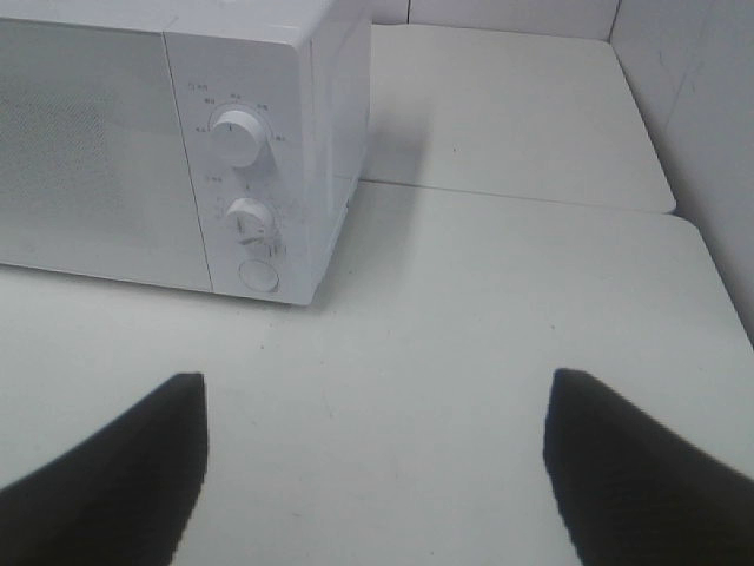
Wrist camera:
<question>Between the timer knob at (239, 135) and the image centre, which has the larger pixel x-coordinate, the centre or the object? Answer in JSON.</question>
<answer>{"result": "the centre"}</answer>
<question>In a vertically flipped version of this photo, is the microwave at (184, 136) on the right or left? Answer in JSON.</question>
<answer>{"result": "left"}</answer>
